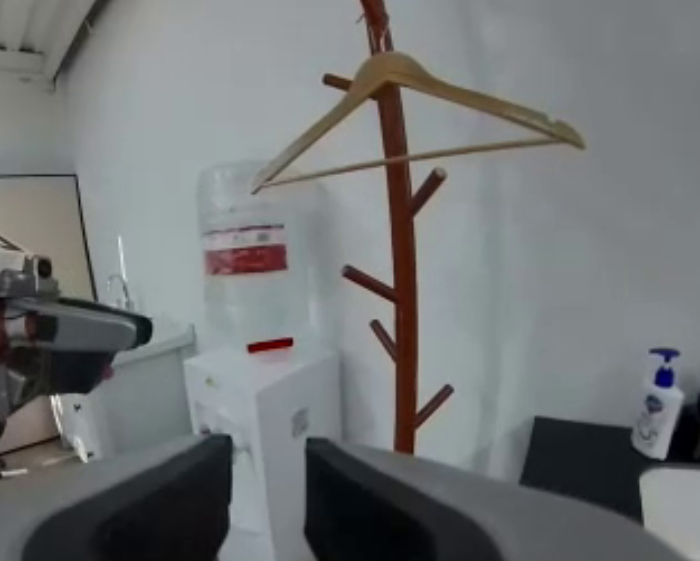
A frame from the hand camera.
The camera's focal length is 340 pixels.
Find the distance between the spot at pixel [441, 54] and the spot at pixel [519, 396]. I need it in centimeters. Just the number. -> 68.7
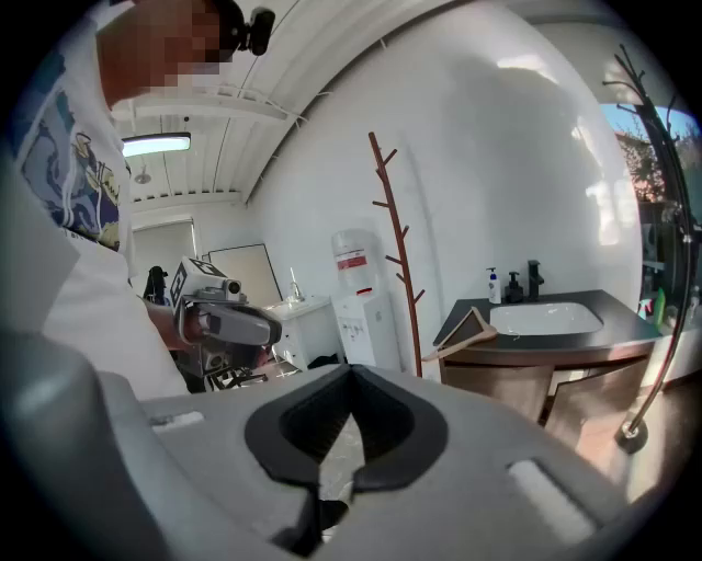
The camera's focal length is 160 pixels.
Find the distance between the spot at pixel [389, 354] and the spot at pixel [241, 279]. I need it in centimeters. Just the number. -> 230.5
